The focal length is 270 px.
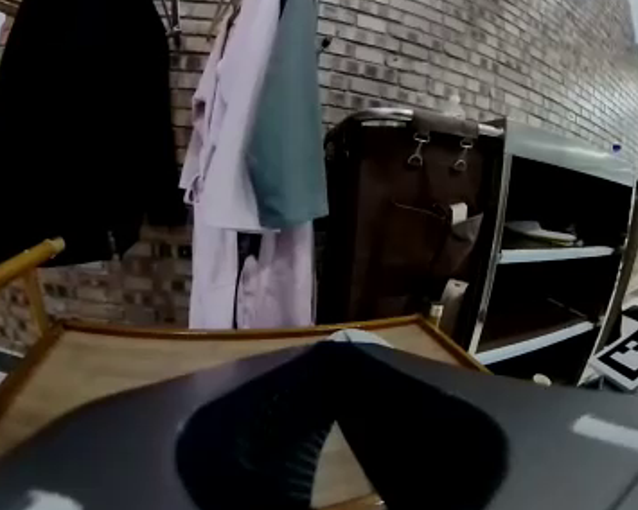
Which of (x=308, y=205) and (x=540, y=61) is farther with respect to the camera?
(x=540, y=61)

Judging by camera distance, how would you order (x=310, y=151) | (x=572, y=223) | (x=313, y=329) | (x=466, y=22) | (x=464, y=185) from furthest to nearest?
(x=572, y=223) → (x=466, y=22) → (x=464, y=185) → (x=313, y=329) → (x=310, y=151)

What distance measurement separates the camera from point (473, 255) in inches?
22.04

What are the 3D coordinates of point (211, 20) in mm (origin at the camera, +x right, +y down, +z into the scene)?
(-353, -714, 630)

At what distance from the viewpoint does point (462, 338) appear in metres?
0.607

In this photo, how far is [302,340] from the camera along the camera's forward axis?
441 mm

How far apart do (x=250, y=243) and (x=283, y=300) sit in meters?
0.137

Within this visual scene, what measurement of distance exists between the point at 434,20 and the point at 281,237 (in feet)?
3.379

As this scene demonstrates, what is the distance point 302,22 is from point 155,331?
1.779ft

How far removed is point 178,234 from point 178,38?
0.622m

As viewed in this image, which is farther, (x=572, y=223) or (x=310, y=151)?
(x=572, y=223)

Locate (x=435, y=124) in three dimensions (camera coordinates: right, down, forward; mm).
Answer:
(216, -237, 435)

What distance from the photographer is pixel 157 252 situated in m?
0.827

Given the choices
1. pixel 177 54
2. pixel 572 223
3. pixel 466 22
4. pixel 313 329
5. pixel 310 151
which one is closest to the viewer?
pixel 310 151

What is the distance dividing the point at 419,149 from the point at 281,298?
0.396 metres

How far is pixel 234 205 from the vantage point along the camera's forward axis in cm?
39.3

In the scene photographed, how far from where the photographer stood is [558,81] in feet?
3.145

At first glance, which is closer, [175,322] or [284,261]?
[284,261]

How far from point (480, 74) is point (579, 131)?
2.933 ft

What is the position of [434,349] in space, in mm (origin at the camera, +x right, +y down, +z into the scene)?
(190, 163, 430)

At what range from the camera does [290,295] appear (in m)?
0.536

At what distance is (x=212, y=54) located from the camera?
60.8 cm

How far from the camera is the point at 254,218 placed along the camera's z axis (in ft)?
1.356
